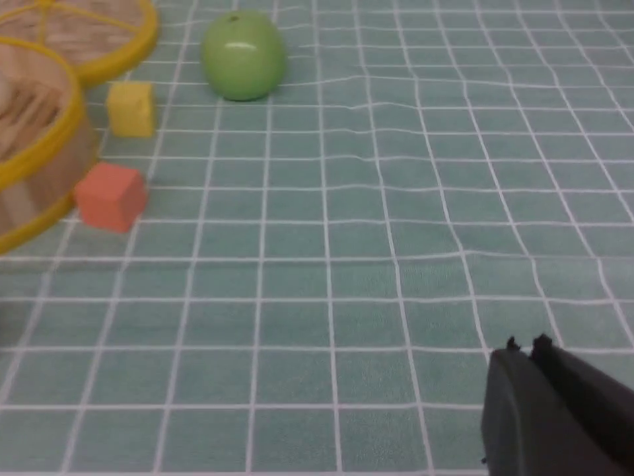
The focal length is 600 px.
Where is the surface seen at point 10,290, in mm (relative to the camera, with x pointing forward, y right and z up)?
(405, -211, -36)

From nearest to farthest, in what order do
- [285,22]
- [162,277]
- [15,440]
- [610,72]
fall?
[15,440]
[162,277]
[610,72]
[285,22]

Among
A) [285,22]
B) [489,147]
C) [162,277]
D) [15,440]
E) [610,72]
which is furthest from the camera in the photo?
[285,22]

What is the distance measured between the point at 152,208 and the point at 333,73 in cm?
25.3

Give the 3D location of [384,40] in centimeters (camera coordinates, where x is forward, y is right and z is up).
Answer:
(66.0, 7.2, 21.4)

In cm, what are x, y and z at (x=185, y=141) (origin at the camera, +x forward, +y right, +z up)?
(54.3, -12.0, 8.8)

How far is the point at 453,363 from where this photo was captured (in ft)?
1.149

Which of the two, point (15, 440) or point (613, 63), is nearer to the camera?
point (15, 440)

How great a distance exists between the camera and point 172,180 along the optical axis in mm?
499

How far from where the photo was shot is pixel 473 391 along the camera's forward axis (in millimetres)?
336

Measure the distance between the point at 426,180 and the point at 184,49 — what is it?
34.9 cm

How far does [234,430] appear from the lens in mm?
318

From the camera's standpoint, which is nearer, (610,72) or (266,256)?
(266,256)

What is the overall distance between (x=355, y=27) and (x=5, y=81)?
0.374 meters

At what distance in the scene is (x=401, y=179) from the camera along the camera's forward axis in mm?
488

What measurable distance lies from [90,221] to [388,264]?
0.744 feet

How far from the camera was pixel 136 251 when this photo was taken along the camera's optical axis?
17.07 inches

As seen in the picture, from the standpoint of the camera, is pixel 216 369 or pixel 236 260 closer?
pixel 216 369

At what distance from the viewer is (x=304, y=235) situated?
441 millimetres

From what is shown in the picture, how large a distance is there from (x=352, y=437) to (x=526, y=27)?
1.709ft

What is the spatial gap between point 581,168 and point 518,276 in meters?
0.133

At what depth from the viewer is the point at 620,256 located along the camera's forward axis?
0.414 m

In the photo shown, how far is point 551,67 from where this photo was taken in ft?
1.962
